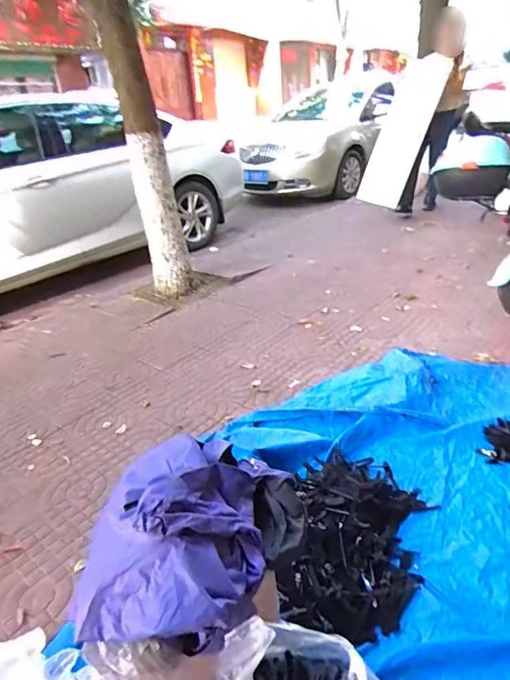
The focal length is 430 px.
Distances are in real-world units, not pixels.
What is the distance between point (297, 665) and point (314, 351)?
1.476 metres

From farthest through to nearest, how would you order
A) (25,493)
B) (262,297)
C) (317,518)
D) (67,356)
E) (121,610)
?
(262,297) > (67,356) > (25,493) > (317,518) > (121,610)

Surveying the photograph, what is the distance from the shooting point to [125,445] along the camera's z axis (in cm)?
160.7

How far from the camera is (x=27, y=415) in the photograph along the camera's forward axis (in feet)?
6.249

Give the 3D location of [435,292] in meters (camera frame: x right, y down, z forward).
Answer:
(1.069, -0.279, 2.559)

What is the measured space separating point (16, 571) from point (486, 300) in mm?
2440

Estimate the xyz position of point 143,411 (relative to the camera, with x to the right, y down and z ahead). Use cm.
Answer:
(-45.7, 29.3, 177.8)

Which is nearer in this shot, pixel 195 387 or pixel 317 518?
pixel 317 518

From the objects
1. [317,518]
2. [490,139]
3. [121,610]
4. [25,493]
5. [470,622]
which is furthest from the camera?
[490,139]

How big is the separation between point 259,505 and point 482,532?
2.074 ft

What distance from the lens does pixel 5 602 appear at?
106.7 cm

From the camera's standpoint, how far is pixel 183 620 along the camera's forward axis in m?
0.606

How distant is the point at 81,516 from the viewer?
130.4 cm

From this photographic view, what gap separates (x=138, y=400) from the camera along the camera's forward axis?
185.3cm

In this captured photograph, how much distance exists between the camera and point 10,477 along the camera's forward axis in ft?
4.853

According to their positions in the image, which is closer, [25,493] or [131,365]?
[25,493]

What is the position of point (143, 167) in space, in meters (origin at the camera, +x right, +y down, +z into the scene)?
(-0.686, -1.062, 2.668)

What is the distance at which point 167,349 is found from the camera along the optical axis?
2.280m

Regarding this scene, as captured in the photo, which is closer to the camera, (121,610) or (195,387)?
(121,610)

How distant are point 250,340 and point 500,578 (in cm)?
149.5

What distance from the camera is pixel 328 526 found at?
1059 mm

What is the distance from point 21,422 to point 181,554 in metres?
1.478

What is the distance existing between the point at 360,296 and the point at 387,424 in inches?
50.42
